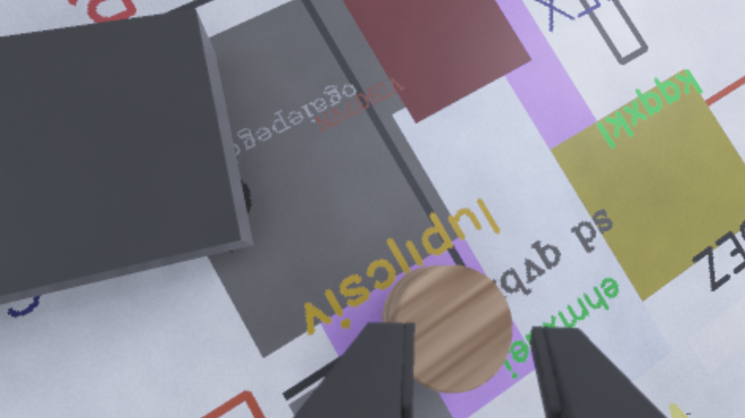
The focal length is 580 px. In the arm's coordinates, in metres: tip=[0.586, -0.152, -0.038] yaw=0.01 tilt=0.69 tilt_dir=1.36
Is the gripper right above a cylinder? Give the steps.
Cylinder: pixel (452, 325)
Where the gripper would land, going straight down: (415, 309)
Error right in the picture ≈ 0.010 m
Error up in the picture ≈ -0.003 m
Picture right, in the arm's axes = (cos(yaw), sin(yaw)) = (cos(0.01), sin(0.01)) = (1.000, 0.010)
Picture up, in the arm's axes = (-sin(yaw), cos(yaw)) = (-0.010, 1.000)
Move = error right × picture right + error up × picture up = 0.010 × (1.000, 0.010) + (-0.003) × (-0.010, 1.000) = (0.010, -0.003) m
Target = tip + move = (0.586, -0.152) + (0.010, -0.003) = (0.596, -0.155) m
Distance to move = √(0.010² + (-0.003)²) = 0.010 m
Lined up (within 0.02 m)? 0.010 < 0.02, so yes
